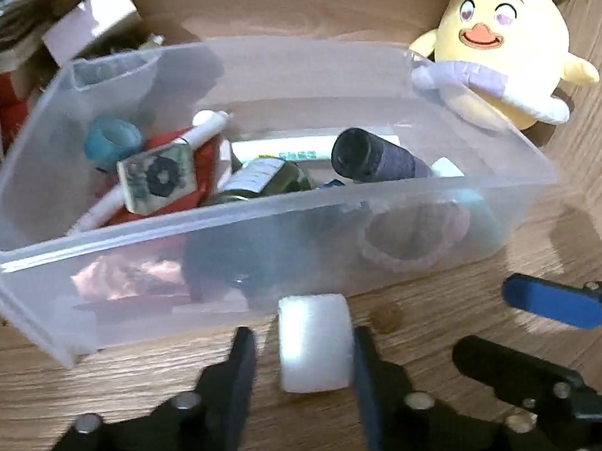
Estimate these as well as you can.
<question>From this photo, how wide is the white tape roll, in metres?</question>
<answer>0.025</answer>
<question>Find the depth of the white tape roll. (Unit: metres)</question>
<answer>0.114</answer>
